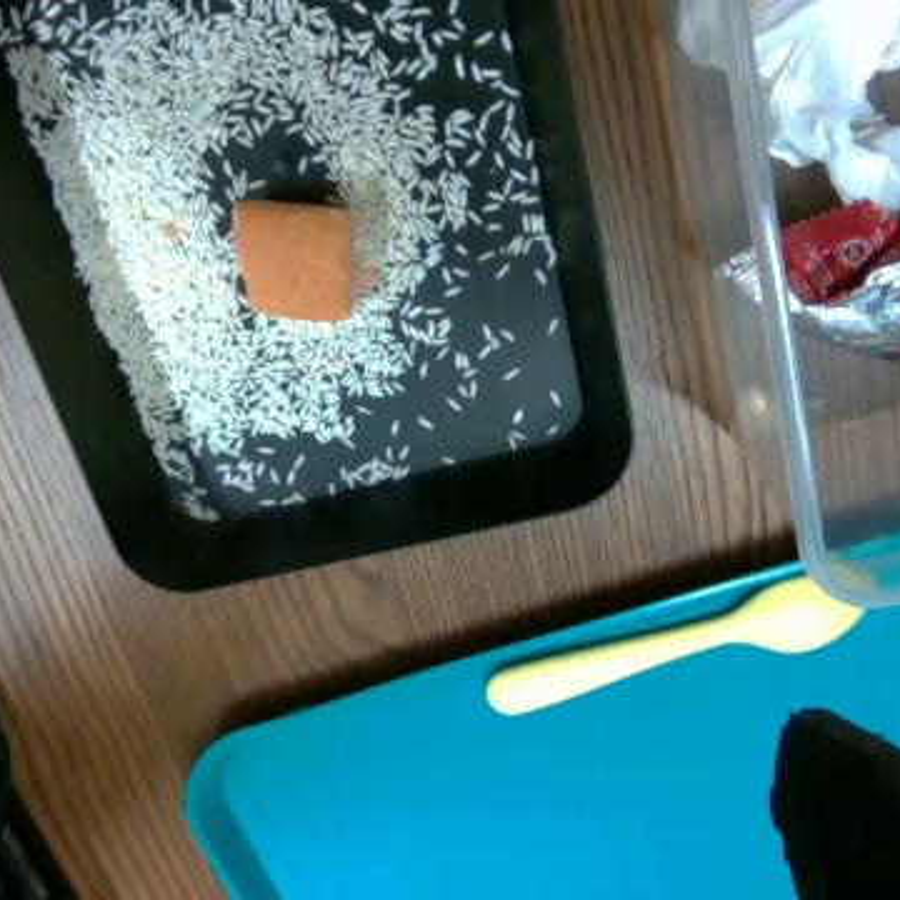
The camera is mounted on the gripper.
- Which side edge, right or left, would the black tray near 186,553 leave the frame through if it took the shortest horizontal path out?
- left
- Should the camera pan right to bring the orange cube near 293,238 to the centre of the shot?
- no
